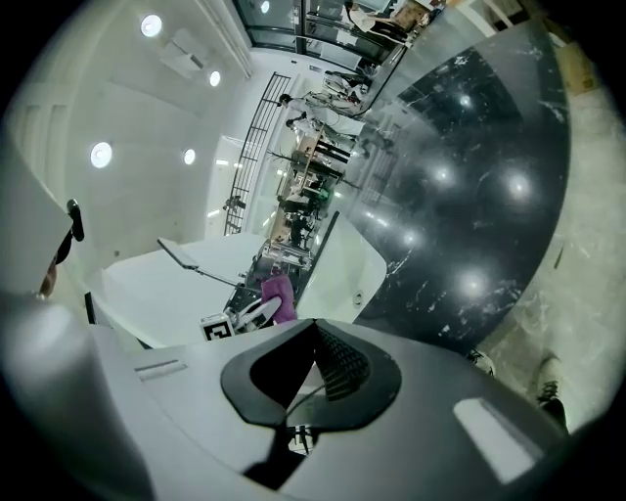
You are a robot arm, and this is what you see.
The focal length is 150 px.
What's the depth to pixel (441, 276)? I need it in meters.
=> 0.084 meters
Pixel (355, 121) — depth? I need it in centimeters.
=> 187.6 centimeters
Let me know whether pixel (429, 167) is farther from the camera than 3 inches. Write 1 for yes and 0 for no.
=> 1
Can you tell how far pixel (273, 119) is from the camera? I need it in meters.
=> 4.157 meters
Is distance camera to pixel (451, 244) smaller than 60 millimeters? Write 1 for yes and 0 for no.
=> 0
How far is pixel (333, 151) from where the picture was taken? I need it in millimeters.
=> 2291 millimeters
